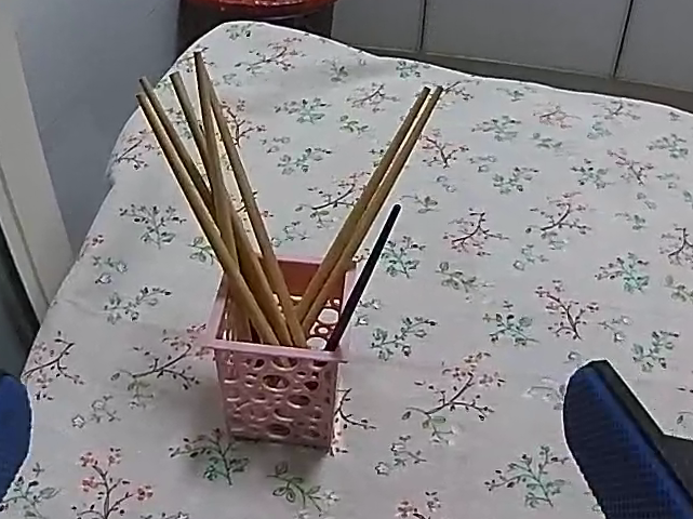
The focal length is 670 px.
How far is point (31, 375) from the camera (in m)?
0.424
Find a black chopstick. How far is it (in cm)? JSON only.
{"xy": [343, 322], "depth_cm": 34.8}
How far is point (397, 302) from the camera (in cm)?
49.4
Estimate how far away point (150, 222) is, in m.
0.543
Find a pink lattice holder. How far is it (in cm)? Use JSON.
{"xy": [277, 395], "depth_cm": 36.9}
